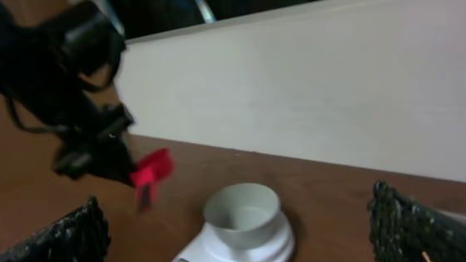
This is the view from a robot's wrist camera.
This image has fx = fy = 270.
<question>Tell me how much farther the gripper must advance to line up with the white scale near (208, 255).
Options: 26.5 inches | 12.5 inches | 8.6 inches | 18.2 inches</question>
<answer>8.6 inches</answer>
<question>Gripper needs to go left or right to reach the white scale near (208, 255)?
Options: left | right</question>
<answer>left</answer>
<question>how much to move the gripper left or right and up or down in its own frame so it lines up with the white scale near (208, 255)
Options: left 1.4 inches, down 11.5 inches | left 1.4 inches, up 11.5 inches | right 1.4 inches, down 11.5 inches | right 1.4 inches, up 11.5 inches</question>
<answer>left 1.4 inches, down 11.5 inches</answer>
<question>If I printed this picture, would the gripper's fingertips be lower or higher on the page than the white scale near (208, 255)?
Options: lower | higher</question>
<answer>higher</answer>
